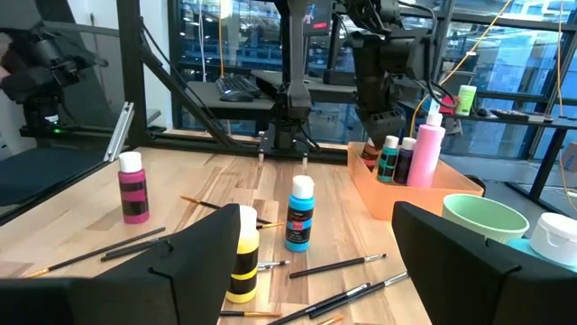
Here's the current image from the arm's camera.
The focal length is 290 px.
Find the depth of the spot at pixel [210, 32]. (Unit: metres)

around 3.169 metres

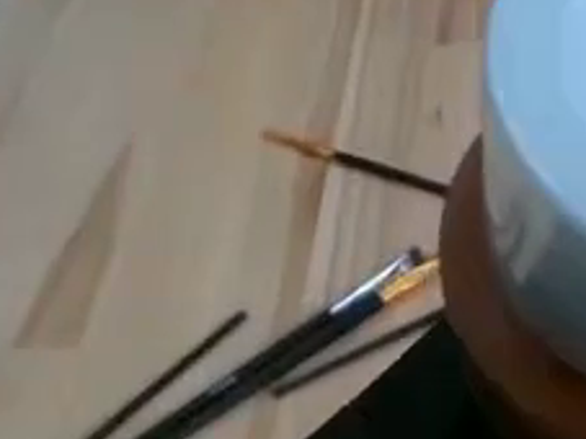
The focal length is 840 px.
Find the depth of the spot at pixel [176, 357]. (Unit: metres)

around 0.379 metres

